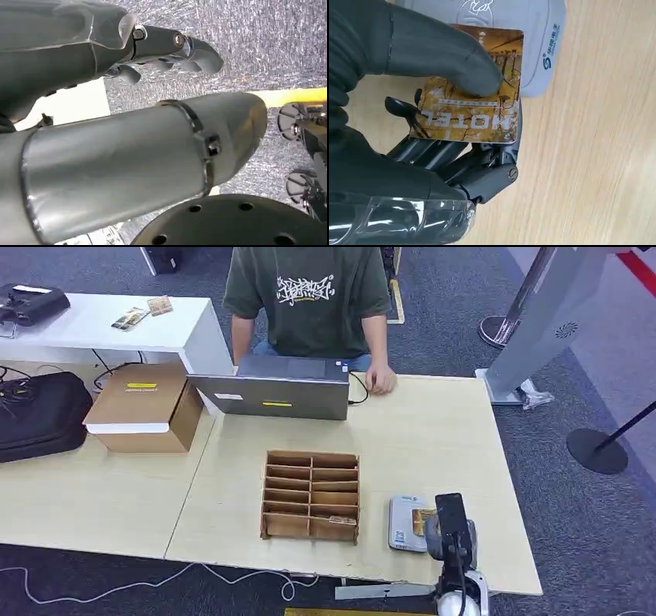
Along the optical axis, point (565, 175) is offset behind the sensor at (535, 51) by 0.063 meters.
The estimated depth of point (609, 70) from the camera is 0.221 meters.
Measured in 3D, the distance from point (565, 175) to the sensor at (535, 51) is 0.137 meters.
